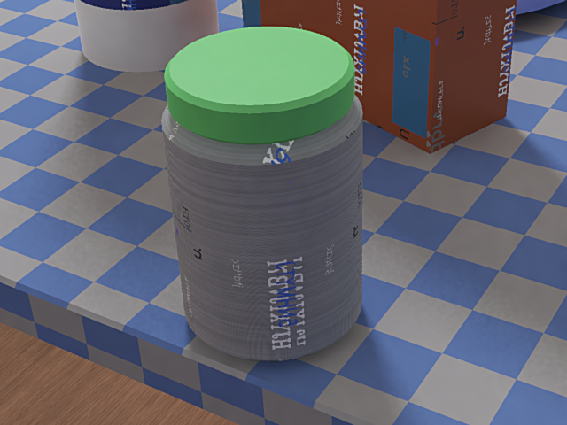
Looking at this photo, what's the depth of the spot at pixel [398, 30], in inches? 19.8 inches
What's the range from the camera to the jar located at [266, 189], in inches? 13.6 inches
Please compare the spot at pixel [176, 47] and the spot at pixel [122, 355] and say which is nearer to the camera. the spot at pixel [122, 355]
How far do you reckon the spot at pixel [136, 376] is from the spot at pixel [398, 30], in inches? 8.4 inches
The spot at pixel [136, 376] is how far from the camera, in inches? 16.9 inches
As seen in the photo, which lies farther from the camera: the spot at pixel [78, 406] or the spot at pixel [508, 188]? the spot at pixel [78, 406]
Find the distance between the spot at pixel [347, 181] and the camera. Report lengths in inches. 14.2 inches
Report the point-to-point distance between the spot at pixel [122, 355] and the jar located at [266, 189]. Report lengths in inches. 4.8 inches
